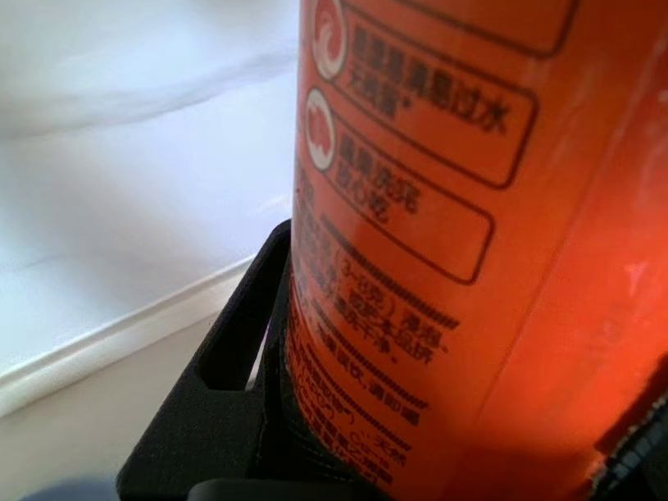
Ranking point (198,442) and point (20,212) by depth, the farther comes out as point (20,212).
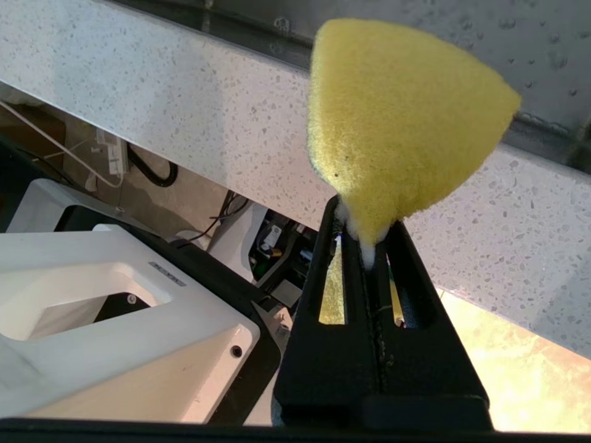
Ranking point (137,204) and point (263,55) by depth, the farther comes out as point (137,204).
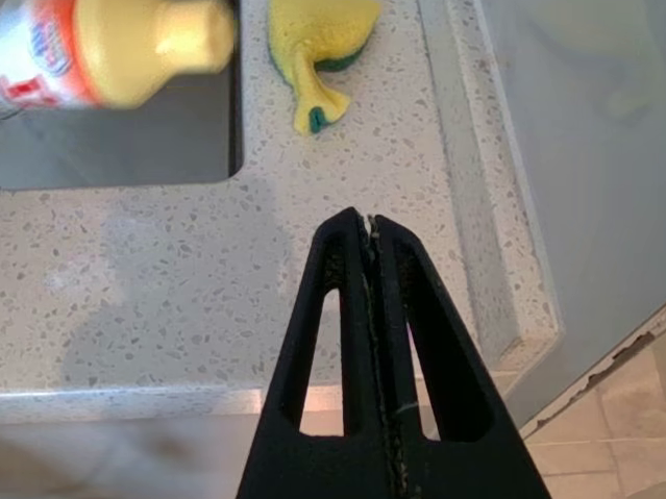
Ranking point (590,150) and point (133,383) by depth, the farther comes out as point (133,383).
